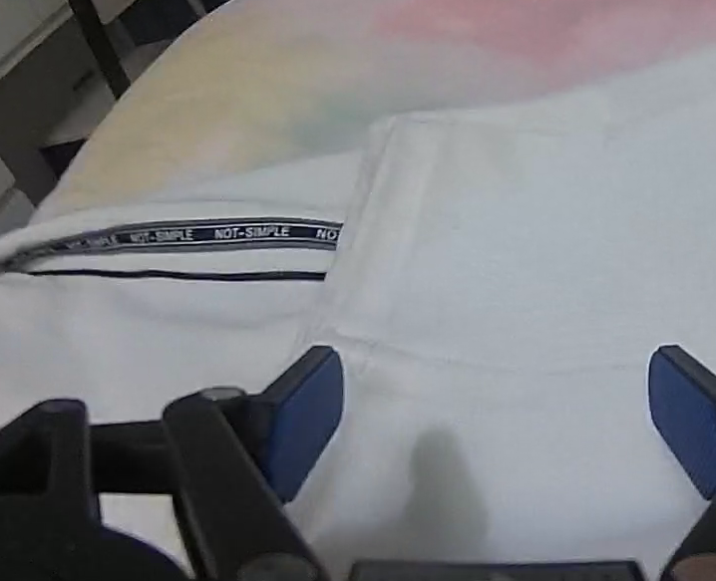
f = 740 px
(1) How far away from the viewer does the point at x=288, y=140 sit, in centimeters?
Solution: 43.7
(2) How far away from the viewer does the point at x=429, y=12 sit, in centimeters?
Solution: 46.5
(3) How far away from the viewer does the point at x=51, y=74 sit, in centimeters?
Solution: 183.6
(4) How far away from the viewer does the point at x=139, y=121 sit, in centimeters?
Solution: 58.8
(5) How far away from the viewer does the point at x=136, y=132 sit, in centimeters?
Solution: 57.3
